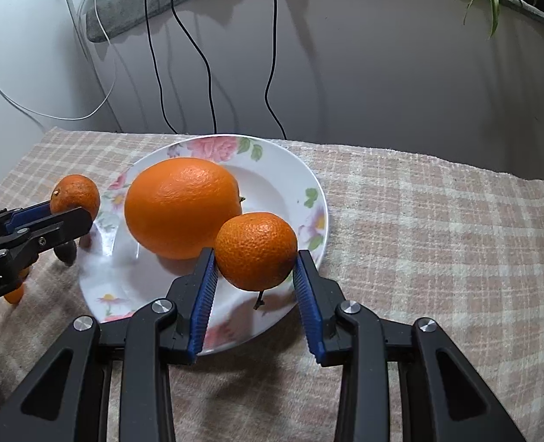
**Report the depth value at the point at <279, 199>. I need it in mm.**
The depth is 187 millimeters.

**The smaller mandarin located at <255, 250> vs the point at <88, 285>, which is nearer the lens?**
Looks like the smaller mandarin located at <255, 250>.

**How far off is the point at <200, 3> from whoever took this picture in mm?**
The depth is 292 millimeters.

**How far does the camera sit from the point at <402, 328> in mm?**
That's 73 millimeters.

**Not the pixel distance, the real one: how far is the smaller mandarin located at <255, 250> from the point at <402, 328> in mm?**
It comes to 62 millimeters.

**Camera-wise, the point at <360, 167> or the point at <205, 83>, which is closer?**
Looks like the point at <360, 167>.

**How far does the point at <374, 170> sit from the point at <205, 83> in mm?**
roughly 350 millimeters

